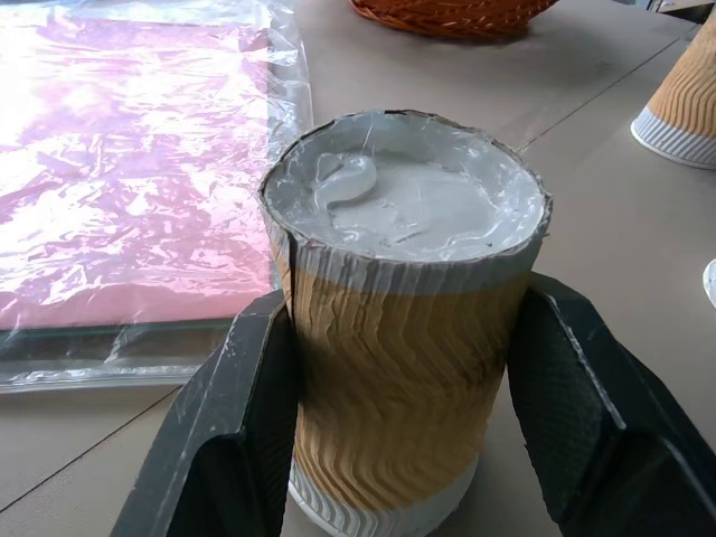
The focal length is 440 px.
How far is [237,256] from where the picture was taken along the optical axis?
0.164 metres

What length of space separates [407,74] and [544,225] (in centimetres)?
29.7

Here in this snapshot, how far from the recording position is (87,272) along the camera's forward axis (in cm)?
14.8

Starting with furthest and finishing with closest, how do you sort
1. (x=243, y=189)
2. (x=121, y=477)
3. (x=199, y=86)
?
(x=199, y=86)
(x=243, y=189)
(x=121, y=477)

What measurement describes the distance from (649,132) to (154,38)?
345 millimetres

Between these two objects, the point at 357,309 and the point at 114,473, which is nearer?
the point at 357,309

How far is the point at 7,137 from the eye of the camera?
0.691 ft

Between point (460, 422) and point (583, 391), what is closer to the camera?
point (583, 391)

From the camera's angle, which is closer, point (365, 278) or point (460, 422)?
point (365, 278)

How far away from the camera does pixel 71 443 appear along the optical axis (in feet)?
0.394

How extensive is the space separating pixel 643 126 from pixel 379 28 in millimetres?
238

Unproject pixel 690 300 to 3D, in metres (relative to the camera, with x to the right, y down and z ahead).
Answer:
(0.144, 0.013, 0.190)

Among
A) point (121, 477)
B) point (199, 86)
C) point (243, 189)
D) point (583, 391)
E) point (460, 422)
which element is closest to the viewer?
point (583, 391)

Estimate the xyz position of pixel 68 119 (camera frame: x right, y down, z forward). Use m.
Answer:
(-0.153, -0.080, 0.229)

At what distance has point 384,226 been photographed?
0.078 meters

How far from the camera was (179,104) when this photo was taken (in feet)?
0.826

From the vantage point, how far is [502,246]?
7.2 centimetres

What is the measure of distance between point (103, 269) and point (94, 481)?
6.9 cm

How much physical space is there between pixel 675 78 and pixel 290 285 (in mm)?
305

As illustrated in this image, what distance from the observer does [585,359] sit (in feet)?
0.211

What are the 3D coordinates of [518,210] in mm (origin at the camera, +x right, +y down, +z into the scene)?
(29, -11, 81)

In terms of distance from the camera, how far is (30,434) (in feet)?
0.395

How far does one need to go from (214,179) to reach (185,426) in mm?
160
